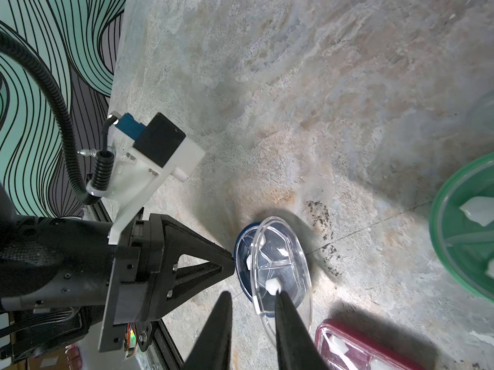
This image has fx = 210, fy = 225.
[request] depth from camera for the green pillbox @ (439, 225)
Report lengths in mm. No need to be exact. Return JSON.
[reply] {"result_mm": 112}
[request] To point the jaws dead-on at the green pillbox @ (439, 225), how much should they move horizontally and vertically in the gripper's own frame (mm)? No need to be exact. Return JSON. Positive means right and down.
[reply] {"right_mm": 102, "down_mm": -19}
